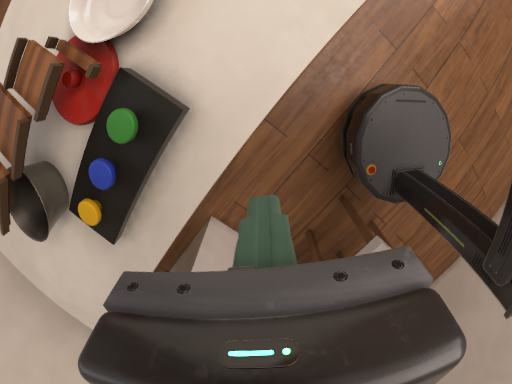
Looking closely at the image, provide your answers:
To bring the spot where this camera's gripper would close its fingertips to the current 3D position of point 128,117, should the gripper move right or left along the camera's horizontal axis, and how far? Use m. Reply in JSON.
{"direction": "left", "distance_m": 0.197}

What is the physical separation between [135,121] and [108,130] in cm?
5.1

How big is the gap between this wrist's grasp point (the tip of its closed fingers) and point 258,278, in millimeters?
94

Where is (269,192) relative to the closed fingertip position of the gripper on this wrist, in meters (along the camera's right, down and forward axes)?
(0.065, -0.009, 1.070)

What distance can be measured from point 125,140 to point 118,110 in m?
0.048

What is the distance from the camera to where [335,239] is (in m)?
1.353

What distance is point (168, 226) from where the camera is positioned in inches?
18.10

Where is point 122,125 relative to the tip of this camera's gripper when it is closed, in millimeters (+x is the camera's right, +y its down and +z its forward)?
(-210, -113, 142)

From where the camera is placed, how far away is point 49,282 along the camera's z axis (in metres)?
0.598

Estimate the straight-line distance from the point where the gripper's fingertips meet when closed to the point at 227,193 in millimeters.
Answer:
1090

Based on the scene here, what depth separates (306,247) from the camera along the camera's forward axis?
4.524 ft

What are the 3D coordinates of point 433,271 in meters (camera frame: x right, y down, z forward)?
(1.506, 0.675, 1.500)

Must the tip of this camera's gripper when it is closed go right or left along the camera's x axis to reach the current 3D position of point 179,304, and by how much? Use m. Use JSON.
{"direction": "left", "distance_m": 0.030}

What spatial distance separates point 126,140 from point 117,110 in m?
0.050

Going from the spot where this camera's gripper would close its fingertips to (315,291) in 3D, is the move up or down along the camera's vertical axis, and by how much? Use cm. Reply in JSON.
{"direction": "down", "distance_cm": 1.8}

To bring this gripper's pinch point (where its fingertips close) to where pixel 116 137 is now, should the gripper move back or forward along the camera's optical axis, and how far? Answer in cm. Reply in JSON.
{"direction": "forward", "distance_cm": 15.0}

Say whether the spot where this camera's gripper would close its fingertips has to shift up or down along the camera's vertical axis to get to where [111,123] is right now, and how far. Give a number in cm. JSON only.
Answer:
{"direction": "up", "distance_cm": 11.8}

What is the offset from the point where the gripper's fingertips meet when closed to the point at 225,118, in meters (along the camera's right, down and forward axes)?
(-0.056, -0.132, 0.207)

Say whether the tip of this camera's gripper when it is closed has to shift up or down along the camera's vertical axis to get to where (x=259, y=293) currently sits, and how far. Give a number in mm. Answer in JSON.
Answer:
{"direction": "down", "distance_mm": 19}

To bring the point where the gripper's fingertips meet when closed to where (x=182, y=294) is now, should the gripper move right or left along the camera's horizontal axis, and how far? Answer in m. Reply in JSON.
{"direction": "left", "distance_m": 0.030}
